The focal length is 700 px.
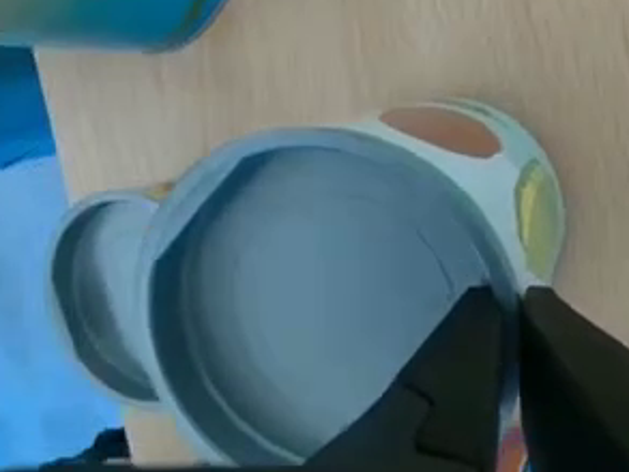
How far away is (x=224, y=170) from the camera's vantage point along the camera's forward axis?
0.372 feet

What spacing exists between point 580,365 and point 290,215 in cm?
5.6

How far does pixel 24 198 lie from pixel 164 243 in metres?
1.289

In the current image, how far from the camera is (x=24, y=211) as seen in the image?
1326mm

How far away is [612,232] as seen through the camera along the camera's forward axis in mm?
170

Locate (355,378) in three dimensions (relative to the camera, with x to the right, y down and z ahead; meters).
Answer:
(0.007, 0.024, 0.118)

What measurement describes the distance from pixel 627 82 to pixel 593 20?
0.058 feet

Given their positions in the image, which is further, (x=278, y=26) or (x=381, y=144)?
(x=278, y=26)

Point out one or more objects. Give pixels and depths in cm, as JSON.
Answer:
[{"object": "can", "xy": [327, 290], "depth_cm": 11.7}]

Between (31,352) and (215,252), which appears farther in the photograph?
(31,352)

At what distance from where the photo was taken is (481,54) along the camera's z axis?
177 millimetres

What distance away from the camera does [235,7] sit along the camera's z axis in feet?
0.690

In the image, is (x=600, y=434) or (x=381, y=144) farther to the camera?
(x=381, y=144)

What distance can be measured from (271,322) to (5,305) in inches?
55.02

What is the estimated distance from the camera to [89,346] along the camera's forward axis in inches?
8.87

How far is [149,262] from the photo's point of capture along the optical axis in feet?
0.404

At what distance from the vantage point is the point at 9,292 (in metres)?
1.390

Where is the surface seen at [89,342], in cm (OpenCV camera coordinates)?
(-6.6, 3.1, 22.6)
